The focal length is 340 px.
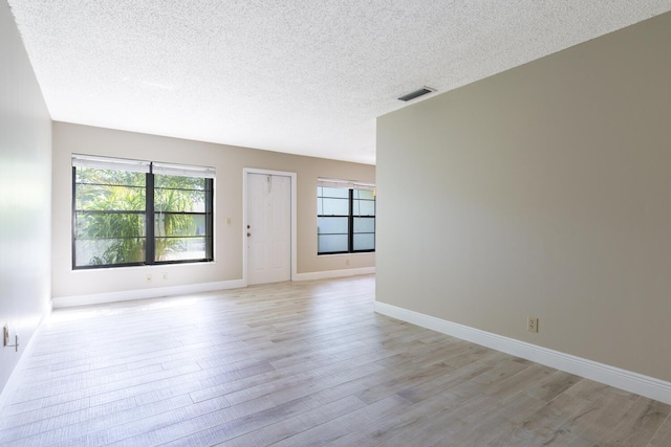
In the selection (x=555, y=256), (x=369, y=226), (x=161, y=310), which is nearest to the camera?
(x=555, y=256)

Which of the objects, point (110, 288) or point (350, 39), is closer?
point (350, 39)

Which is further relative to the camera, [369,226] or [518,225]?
[369,226]

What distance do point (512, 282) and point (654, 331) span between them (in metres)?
0.96

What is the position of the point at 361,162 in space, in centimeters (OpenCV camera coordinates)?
(58, -137, 770)

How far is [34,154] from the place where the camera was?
10.2 ft

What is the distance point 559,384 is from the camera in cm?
245

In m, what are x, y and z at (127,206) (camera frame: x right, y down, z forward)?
(-3.15, -0.25, 5.17)

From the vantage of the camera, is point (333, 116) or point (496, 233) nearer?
point (496, 233)

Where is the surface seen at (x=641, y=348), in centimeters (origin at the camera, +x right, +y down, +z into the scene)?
(206, 84, 231)

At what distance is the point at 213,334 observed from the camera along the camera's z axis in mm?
3541

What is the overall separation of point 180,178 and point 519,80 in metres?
4.94

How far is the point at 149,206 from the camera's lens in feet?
17.4

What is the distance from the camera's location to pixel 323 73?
3125 mm

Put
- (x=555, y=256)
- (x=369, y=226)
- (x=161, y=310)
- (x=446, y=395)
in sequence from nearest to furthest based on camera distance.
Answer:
1. (x=446, y=395)
2. (x=555, y=256)
3. (x=161, y=310)
4. (x=369, y=226)

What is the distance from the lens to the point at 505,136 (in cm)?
308

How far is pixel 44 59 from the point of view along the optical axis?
287cm

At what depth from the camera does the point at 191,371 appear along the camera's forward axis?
268 centimetres

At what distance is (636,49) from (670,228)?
4.07 feet

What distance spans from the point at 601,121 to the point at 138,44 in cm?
351

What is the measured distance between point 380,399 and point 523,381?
3.66ft

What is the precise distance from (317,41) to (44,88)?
2.97 m

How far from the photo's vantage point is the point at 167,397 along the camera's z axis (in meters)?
2.27
